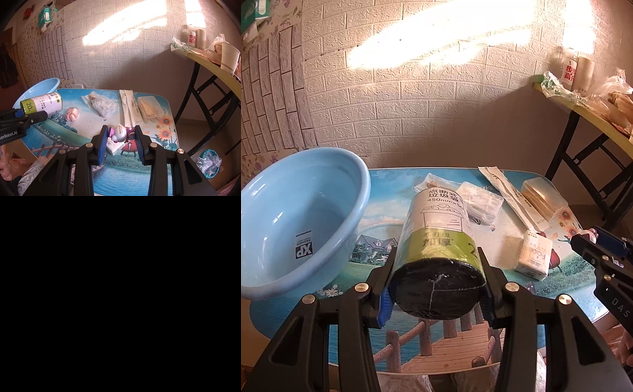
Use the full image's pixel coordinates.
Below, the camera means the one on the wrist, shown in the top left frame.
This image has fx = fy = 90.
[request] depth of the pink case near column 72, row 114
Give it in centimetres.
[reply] 24.7 cm
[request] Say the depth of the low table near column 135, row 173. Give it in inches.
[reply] 5.6 in
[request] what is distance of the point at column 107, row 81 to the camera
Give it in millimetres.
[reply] 788 mm
